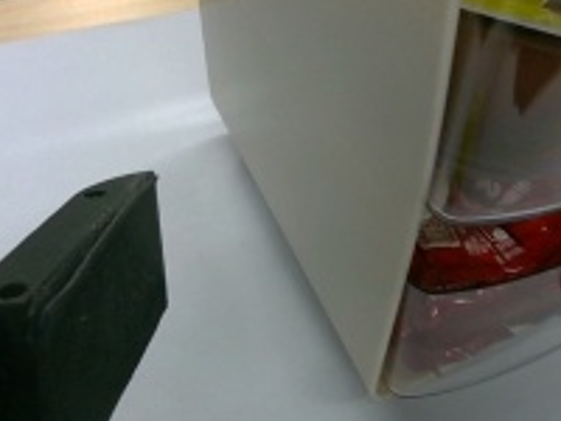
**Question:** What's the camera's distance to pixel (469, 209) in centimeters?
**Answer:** 12.1

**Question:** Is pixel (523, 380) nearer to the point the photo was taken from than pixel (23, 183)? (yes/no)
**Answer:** yes

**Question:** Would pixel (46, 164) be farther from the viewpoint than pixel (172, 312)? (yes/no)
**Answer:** yes

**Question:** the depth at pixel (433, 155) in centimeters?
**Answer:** 11.0

